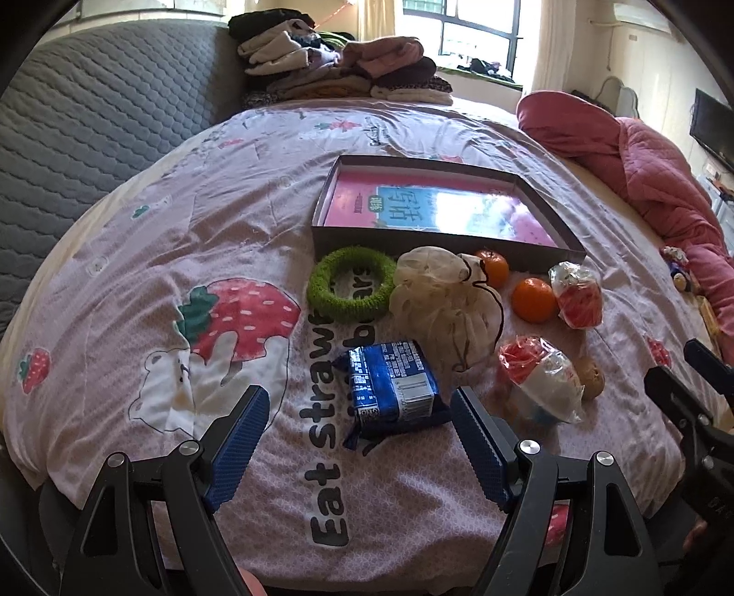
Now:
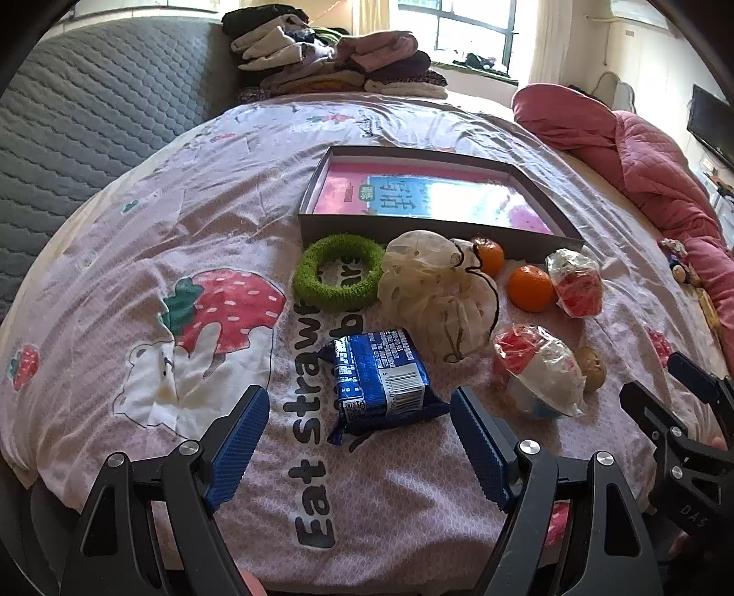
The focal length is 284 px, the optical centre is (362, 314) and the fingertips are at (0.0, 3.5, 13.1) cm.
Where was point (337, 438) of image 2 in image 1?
[353, 443]
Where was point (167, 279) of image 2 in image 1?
[182, 287]
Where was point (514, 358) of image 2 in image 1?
[516, 369]
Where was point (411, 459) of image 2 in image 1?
[421, 462]
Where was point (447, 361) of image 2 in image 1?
[455, 370]
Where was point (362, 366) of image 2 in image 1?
[375, 375]
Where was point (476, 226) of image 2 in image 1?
[482, 239]
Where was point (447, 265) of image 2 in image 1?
[455, 280]
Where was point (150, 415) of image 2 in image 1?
[167, 420]
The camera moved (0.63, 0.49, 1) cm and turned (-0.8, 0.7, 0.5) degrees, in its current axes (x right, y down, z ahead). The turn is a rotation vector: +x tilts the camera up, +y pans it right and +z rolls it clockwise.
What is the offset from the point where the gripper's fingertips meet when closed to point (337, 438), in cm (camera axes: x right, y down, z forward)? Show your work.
In image 1: (353, 443)
Lens distortion: small
Without the rotation = (353, 443) rotated by (0.8, -0.7, -0.5) degrees = (351, 438)
Parallax in x = 351 - 337 = 14 px
Pixels from centre = 351 - 362 = -11 px
Depth = (focal length × move right - pixels from centre × move ahead) / parallax = (284 × 0.63 - (-11) × 1) / 14 = (178.92 - (-11)) / 14 = 189.92 / 14 = 13.6 cm
Right of the camera ≈ -1.3 cm
Down from the camera ≈ 6.4 cm
From the fingertips = (right, down, depth) - fingertips = (-1.3, 6.4, 13.6) - (0.0, 3.5, 13.1) = (-1.3, 2.9, 0.5) cm
Would the fingertips close on that exact spot? no
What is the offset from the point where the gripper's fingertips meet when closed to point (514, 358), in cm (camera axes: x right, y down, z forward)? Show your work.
In image 1: (516, 369)
Lens distortion: too large to triangulate
Depth ≈ 14.2 cm
Right of the camera ≈ 8.5 cm
Down from the camera ≈ 2.5 cm
From the fingertips = (right, down, depth) - fingertips = (8.5, 2.5, 14.2) - (0.0, 3.5, 13.1) = (8.5, -1.0, 1.1) cm
Would the fingertips close on that exact spot? no
